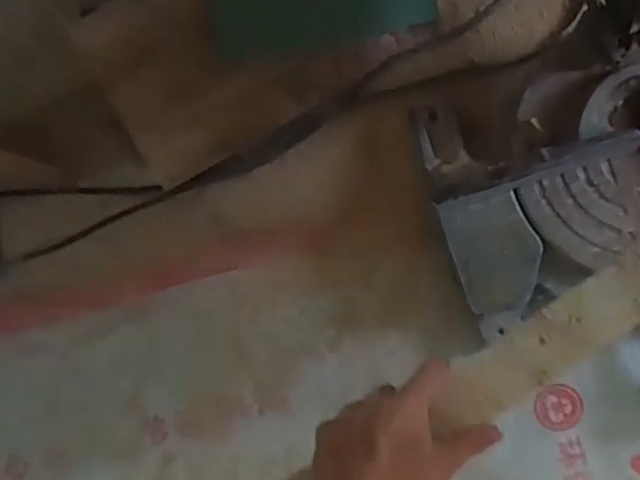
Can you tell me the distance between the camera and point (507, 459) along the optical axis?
2.171 ft

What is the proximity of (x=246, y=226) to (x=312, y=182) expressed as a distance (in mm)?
92

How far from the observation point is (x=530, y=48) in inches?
26.84

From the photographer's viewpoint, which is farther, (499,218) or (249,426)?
(249,426)

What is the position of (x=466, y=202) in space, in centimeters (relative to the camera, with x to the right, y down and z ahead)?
(15.0, -3.8, 62.3)

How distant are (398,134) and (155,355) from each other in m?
0.389

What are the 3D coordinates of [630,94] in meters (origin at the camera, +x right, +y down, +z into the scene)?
(0.299, -0.141, 0.566)

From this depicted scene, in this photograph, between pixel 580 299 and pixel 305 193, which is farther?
pixel 305 193

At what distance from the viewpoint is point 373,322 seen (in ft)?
2.341

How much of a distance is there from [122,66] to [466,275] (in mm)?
431

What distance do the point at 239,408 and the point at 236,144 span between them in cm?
30.4

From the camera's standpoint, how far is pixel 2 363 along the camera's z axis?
2.762 feet

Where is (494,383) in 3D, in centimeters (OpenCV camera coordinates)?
(13.6, 11.1, 46.3)

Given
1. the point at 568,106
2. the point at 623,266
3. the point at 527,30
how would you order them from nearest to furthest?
the point at 623,266 < the point at 568,106 < the point at 527,30

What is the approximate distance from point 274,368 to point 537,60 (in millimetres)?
464

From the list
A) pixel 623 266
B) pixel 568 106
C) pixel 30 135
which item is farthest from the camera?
pixel 30 135

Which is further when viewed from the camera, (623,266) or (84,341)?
(84,341)

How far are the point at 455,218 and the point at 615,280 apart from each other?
0.664 ft

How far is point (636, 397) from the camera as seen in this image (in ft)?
2.045

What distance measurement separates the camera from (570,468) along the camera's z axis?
0.644 meters

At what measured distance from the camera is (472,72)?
0.697 meters

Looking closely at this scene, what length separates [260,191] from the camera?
0.746 meters

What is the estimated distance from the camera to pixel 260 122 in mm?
742
